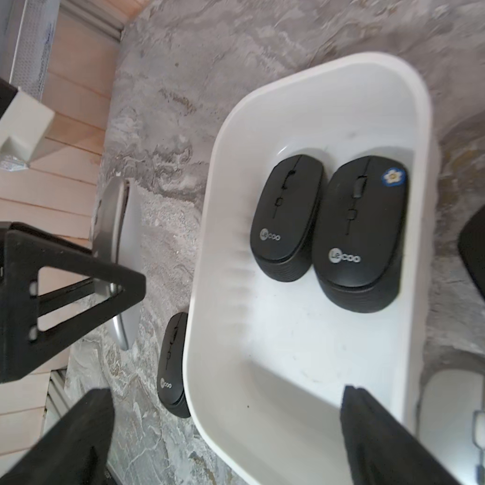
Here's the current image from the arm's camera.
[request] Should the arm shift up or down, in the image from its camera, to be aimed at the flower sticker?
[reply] Nudge it up.
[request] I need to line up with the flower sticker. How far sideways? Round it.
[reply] From here, 10 cm right.
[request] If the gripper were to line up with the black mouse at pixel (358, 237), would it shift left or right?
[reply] It's right for the black mouse at pixel (358, 237).
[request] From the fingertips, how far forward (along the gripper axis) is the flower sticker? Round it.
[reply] Still 13 cm.
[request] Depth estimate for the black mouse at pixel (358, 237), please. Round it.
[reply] Maybe 20 cm.
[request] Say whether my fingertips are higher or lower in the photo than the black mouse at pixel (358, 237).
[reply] The fingertips are lower in the photo.
